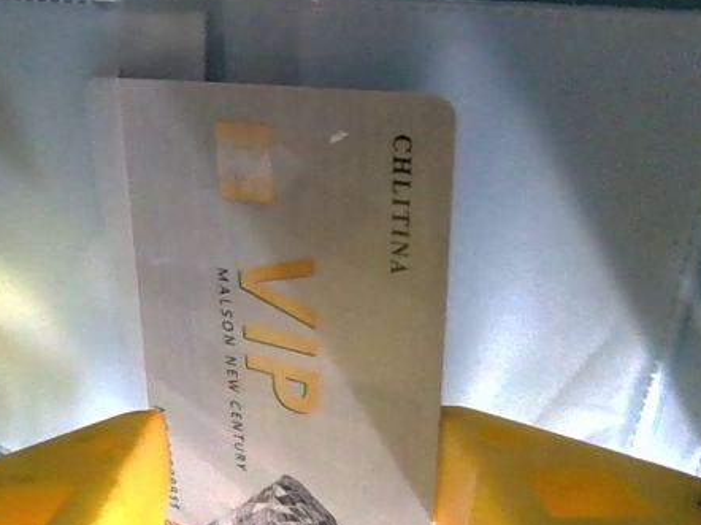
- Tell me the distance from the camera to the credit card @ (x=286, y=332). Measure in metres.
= 0.088
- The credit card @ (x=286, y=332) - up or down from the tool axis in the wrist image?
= up
